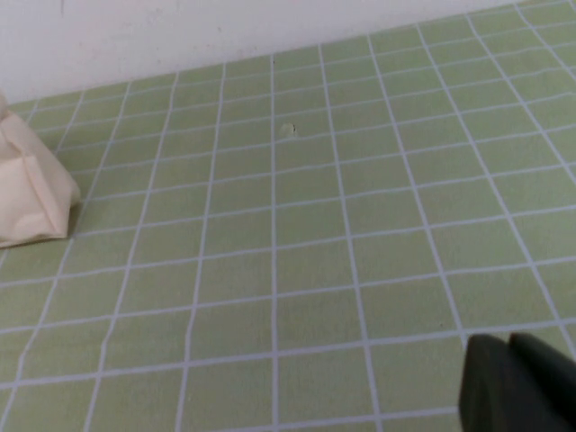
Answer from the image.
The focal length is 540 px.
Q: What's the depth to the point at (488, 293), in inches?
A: 11.9 inches
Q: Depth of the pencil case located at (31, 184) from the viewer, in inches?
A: 14.0 inches
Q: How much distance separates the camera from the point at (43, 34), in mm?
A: 525 millimeters
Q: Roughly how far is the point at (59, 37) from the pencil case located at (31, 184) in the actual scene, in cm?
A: 23.7 centimeters
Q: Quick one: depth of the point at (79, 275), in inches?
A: 13.9 inches
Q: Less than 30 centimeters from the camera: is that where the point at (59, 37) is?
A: No
